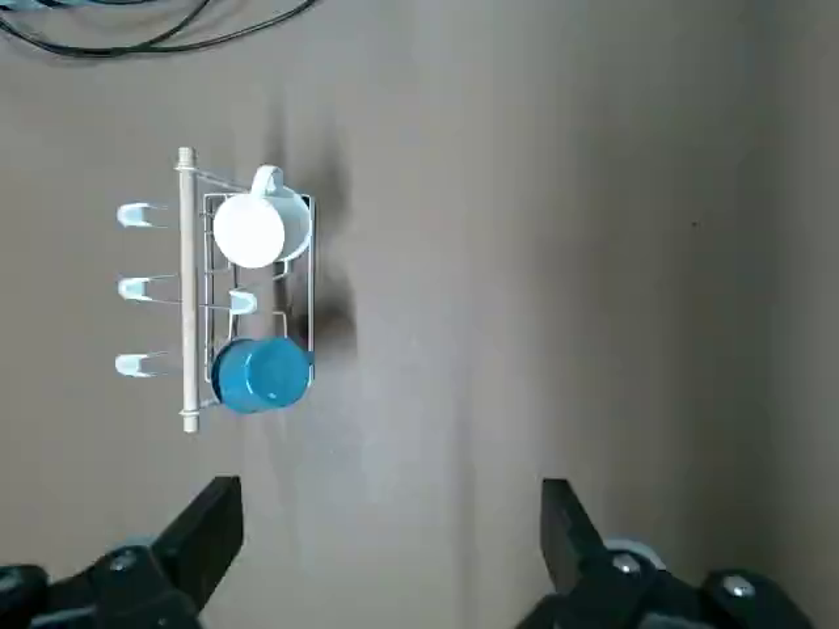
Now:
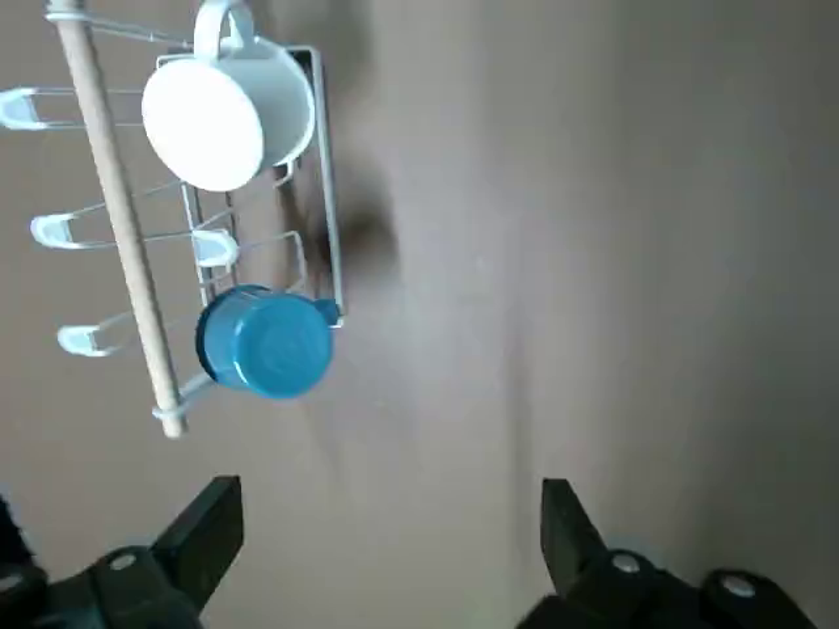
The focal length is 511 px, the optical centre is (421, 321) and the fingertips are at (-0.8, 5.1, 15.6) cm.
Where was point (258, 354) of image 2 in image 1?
[260, 377]
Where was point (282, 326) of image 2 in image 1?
[278, 360]
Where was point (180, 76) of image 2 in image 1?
[240, 203]
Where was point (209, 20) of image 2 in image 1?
[262, 176]
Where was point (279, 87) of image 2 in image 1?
[296, 213]
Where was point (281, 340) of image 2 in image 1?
[276, 370]
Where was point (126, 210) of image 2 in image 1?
[193, 275]
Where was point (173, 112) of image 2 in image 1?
[233, 222]
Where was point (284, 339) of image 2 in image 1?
[278, 370]
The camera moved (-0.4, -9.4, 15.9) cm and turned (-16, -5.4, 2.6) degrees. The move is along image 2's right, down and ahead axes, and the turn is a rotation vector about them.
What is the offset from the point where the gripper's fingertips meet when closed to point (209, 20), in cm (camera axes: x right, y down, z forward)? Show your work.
Match in image 1: (262, 176)
Lens distortion: small
Without the rotation = (262, 176) rotated by (16, 5.4, -2.6) degrees = (287, 18)
Parallax in x = 287 − 209 = 78 px
Pixels from centre = 287 − 421 = -134 px
Depth = (focal length × move right − pixels from centre × move ahead) / parallax = (511 × (-0.4) − (-134) × 15.9) / 78 = (-204.4 − (-2130.6)) / 78 = 1926.2 / 78 = 24.7 cm
Right of the camera ≈ -10.4 cm
Down from the camera ≈ -14.8 cm
From the fingertips = (right, down, depth) − fingertips = (-10.4, -14.8, 24.7) − (-0.8, 5.1, 15.6) = (-9.6, -19.9, 9.1) cm
Would closing now pinch that exact spot? no
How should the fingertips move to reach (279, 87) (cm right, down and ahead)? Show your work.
Match in image 1: (296, 213)
Lens distortion: small
Without the rotation = (296, 213) rotated by (16, 5.4, -2.6) degrees = (328, 60)
Parallax in x = 328 − 279 = 49 px
Pixels from centre = 328 − 421 = -93 px
Depth = (focal length × move right − pixels from centre × move ahead) / parallax = (511 × (-0.4) − (-93) × 15.9) / 49 = (-204.4 − (-1478.7)) / 49 = 1274.3 / 49 = 26.0 cm
Right of the camera ≈ -7.3 cm
Down from the camera ≈ -12.1 cm
From the fingertips = (right, down, depth) − fingertips = (-7.3, -12.1, 26.0) − (-0.8, 5.1, 15.6) = (-6.5, -17.2, 10.4) cm
Would closing now pinch that exact spot? no
